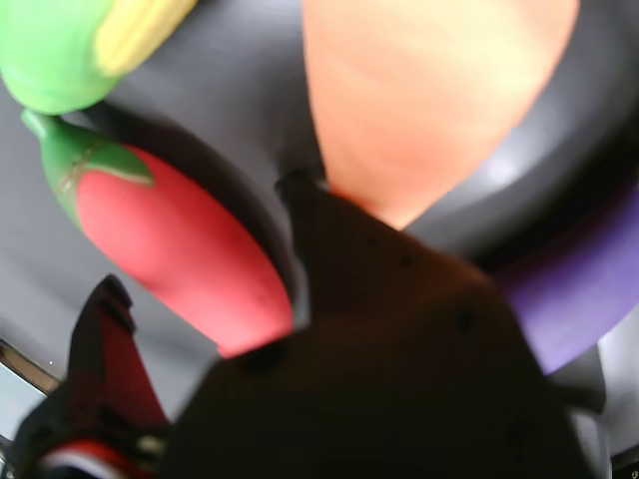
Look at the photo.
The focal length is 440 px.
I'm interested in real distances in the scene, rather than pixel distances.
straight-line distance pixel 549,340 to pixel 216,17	13 centimeters
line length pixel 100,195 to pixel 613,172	16 centimeters
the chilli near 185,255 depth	12 centimeters
